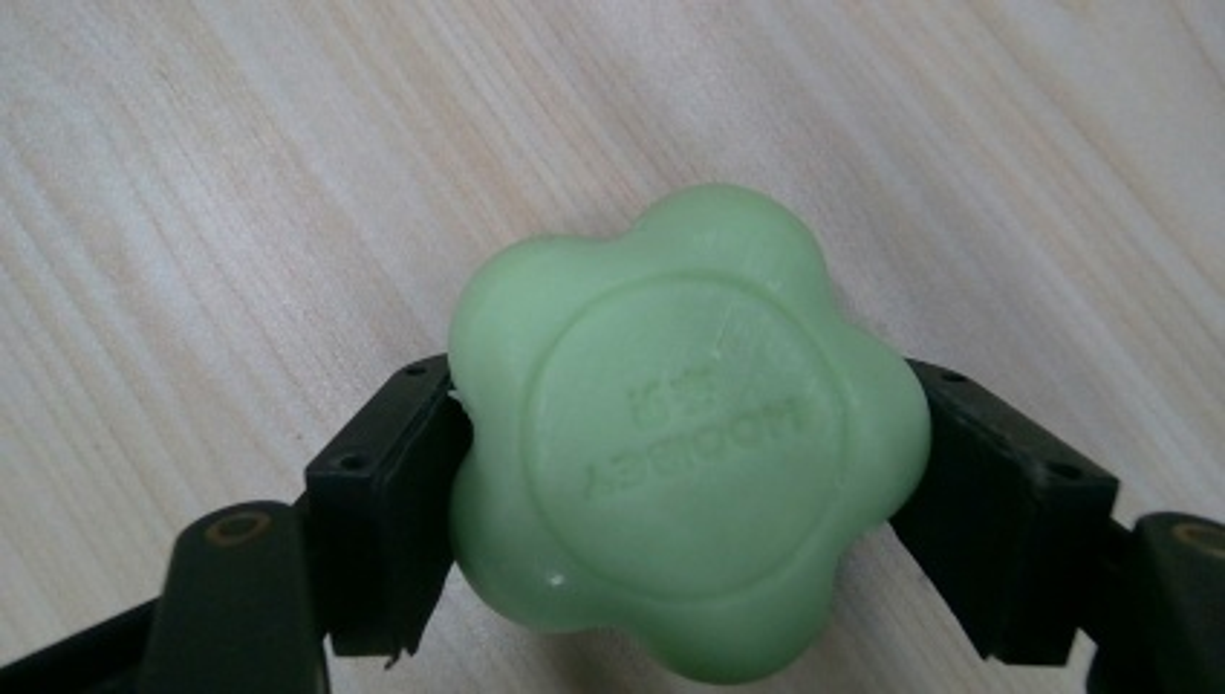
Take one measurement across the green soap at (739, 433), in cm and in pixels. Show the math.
Physical span ≈ 5.3 cm
Edge pixels: (475, 433), (928, 433)
Span in pixels = 928 - 475 = 453 px
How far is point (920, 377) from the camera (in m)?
0.085
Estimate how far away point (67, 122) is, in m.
0.109
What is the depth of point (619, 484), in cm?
6.5
